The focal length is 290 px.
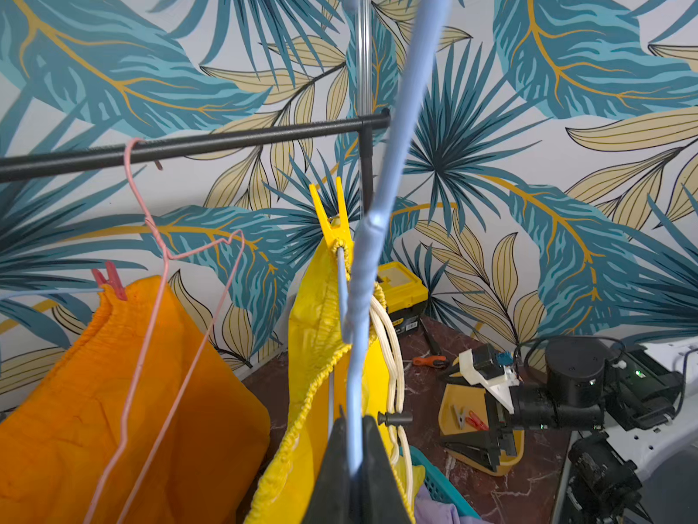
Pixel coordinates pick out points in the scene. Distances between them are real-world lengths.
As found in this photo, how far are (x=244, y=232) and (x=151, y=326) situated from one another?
0.420 meters

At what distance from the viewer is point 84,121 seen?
1.570 ft

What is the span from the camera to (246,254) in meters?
0.767

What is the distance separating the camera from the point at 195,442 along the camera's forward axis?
1.632 feet

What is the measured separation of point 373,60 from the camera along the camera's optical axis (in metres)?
0.846

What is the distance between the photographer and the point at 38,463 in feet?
0.921

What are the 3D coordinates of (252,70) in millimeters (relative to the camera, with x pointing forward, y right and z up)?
(655, -215, 398)

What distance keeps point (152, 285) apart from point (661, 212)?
2.893ft

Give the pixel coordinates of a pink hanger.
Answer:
(157, 236)

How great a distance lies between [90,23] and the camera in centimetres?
45.5

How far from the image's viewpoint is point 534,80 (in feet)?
1.989

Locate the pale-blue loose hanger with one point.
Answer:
[373, 235]

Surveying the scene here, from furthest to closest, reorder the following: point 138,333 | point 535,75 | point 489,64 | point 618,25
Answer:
point 489,64 > point 535,75 > point 618,25 > point 138,333

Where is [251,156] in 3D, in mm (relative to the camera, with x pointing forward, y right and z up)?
(707, -235, 236)

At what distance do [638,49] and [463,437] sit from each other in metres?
0.671

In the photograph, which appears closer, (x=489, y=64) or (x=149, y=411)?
(x=149, y=411)

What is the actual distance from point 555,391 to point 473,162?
559 mm

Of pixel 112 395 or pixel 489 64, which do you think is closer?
pixel 112 395

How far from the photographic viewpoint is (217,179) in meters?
0.662
